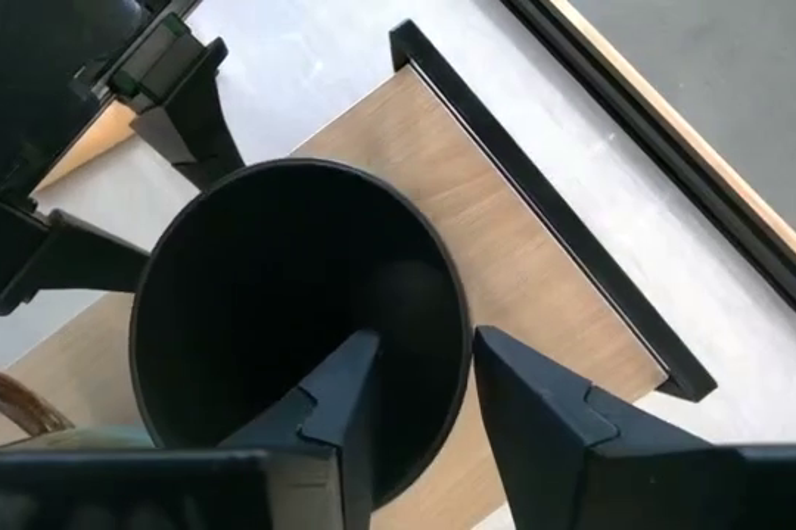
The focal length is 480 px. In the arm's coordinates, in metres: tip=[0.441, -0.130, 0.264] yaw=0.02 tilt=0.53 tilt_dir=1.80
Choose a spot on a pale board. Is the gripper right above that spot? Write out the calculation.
Pale board: pixel (478, 221)
Spot straight below the gripper: (450, 341)
Error right in the image: about 0.015 m
Error up in the image: about 0.057 m
Image right, in the arm's axes = (cos(yaw), sin(yaw)) = (cos(0.02), sin(0.02)) = (1.000, 0.020)
Image up, in the arm's axes = (-sin(yaw), cos(yaw)) = (-0.020, 1.000)
Move = error right * image right + error up * image up = 0.015 * (1.000, 0.020) + 0.057 * (-0.020, 1.000) = (0.014, 0.057) m
New position = tip + move = (0.441, -0.130) + (0.014, 0.057) = (0.455, -0.073) m
Length of the move = sqrt(0.014^2 + 0.057^2) = 0.059 m
Lined up (within 0.02 m)? 0.059 >= 0.02, so no
